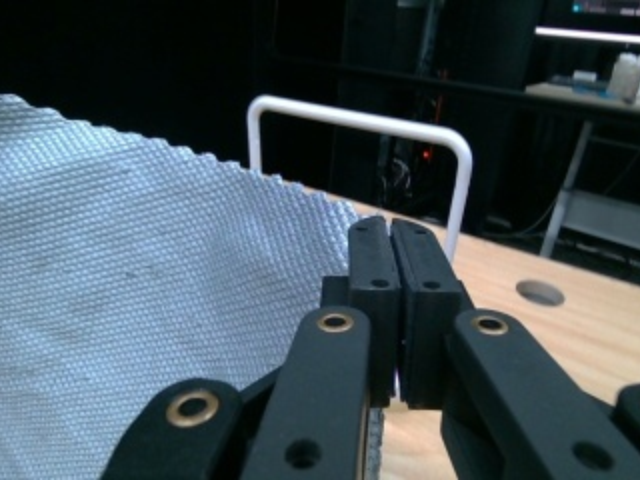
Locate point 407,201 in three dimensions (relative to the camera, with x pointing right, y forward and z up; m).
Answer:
(0.414, 2.036, 0.185)

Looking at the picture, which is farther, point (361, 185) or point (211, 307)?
point (361, 185)

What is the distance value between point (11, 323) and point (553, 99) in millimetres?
1089

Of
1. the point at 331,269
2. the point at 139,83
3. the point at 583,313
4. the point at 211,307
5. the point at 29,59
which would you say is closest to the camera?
the point at 331,269

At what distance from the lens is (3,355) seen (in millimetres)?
178

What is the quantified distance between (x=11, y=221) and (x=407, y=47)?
2043mm

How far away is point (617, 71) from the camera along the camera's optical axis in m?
1.048

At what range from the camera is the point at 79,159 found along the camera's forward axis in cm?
17.2

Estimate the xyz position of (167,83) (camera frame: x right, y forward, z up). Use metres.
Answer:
(-0.469, 1.372, 0.485)

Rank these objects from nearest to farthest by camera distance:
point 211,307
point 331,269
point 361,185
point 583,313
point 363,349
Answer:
point 363,349 < point 331,269 < point 211,307 < point 583,313 < point 361,185

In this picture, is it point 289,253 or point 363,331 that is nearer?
point 363,331

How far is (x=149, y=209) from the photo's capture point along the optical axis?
167 millimetres

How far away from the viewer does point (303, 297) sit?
0.458 ft

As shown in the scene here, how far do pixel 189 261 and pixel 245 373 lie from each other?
0.150 ft

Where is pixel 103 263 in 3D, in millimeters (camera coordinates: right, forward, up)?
(-82, 171, -9)

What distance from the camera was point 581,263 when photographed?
5.860ft

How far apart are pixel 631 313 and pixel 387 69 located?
4.624 ft

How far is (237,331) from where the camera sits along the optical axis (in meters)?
0.157

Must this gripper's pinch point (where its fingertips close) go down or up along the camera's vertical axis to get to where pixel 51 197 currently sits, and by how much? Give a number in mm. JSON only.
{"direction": "up", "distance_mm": 23}

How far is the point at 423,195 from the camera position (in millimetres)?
2114

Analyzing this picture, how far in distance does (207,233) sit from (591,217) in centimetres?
168.4

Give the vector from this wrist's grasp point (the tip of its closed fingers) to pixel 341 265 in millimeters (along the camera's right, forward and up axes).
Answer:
(-10, 21, -1)

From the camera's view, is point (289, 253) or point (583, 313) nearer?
point (289, 253)

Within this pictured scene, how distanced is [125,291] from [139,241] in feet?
0.066

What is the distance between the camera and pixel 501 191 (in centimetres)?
201.7

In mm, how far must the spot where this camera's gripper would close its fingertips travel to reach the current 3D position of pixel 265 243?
49

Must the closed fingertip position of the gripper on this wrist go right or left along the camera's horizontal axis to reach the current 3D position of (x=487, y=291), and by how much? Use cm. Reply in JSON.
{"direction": "right", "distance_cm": 15.9}
